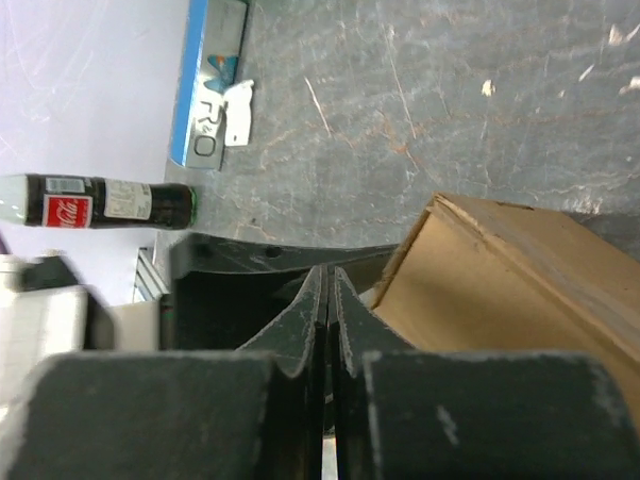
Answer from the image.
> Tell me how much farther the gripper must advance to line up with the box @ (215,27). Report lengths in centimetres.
Looking down the gripper's axis, the fingertips are behind the box @ (215,27) by 35.8 cm.
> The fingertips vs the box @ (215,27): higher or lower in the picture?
The fingertips are lower in the picture.
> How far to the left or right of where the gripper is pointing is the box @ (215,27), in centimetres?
With respect to the gripper tips, the lateral displacement of the box @ (215,27) is 11.7 cm left.
